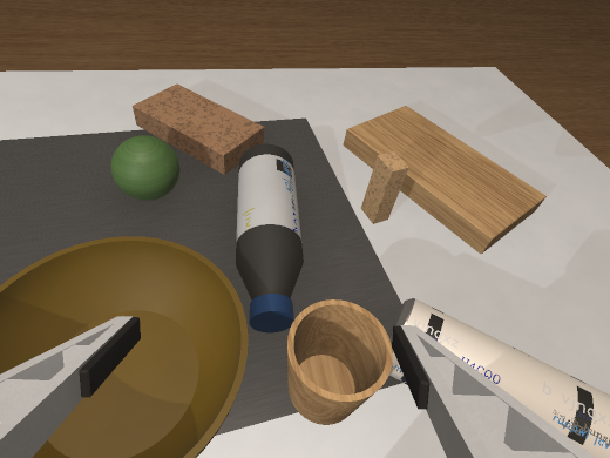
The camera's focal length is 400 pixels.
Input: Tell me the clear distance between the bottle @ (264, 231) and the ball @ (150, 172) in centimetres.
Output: 5cm.
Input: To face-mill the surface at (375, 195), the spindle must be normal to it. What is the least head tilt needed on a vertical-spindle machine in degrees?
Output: 90 deg.
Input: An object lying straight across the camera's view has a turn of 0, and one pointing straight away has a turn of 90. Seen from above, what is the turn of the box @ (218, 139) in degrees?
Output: 33 deg.
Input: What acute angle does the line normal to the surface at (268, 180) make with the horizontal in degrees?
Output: 88 deg.
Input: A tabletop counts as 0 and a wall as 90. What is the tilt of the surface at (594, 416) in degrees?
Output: 10 deg.
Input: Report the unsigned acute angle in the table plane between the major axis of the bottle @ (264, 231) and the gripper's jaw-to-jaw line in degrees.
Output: 84 deg.
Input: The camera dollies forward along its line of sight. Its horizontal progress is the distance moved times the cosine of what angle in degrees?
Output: 48 deg.
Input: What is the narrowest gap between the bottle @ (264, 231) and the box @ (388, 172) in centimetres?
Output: 7cm.
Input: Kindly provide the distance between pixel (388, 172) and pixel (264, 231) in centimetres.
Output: 12cm.
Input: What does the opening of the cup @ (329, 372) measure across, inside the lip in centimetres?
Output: 5cm.
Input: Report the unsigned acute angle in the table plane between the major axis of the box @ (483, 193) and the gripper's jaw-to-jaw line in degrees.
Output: 50 deg.
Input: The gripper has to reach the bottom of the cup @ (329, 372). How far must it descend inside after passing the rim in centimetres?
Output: 6cm.
